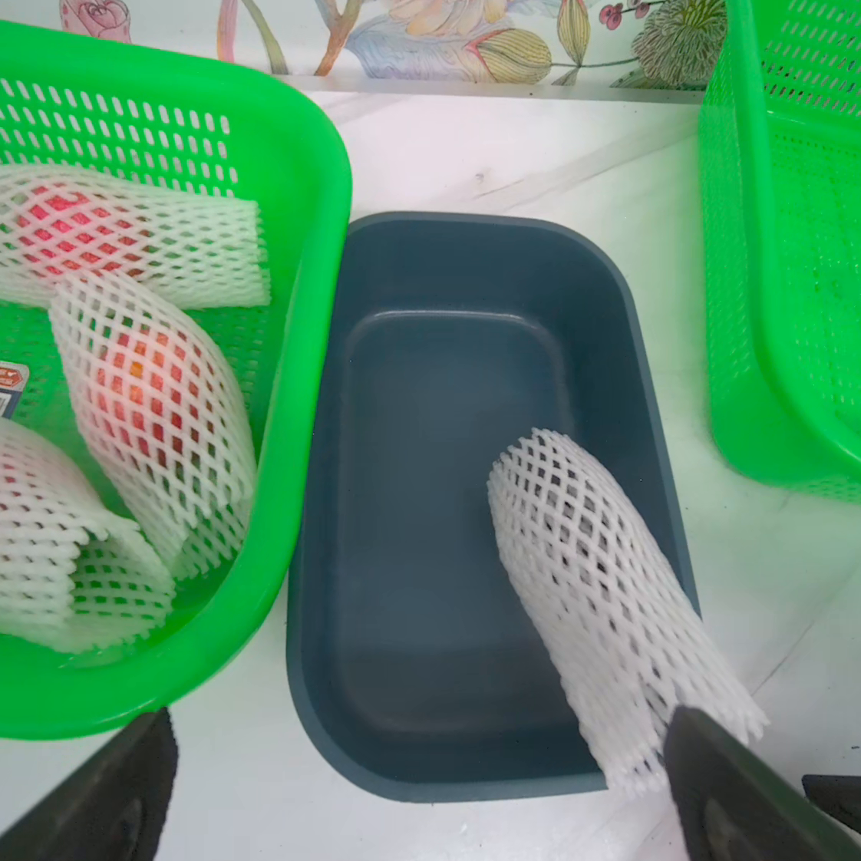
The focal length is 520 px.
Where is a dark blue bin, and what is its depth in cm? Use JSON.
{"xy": [491, 229], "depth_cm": 26.5}
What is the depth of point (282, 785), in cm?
22.6
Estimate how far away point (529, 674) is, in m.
0.25
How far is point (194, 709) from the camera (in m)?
0.23
